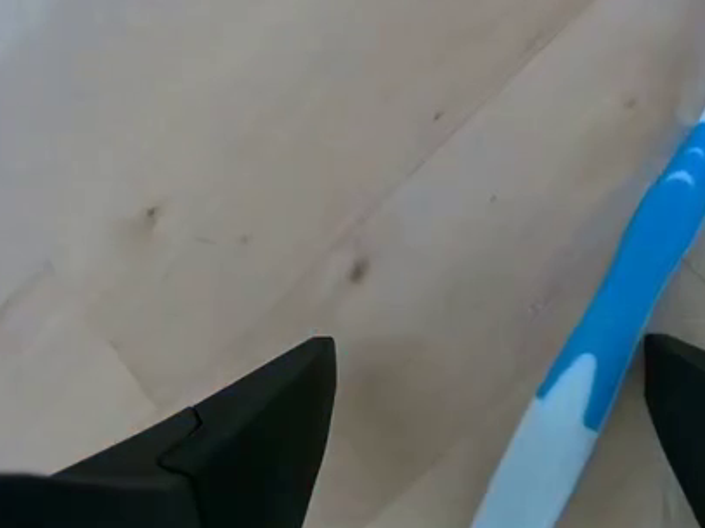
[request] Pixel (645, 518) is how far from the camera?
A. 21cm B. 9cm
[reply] B. 9cm
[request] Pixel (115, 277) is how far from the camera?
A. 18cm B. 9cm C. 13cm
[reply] C. 13cm
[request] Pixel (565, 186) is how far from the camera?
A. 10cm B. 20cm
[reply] A. 10cm
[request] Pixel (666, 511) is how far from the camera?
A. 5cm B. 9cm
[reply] B. 9cm
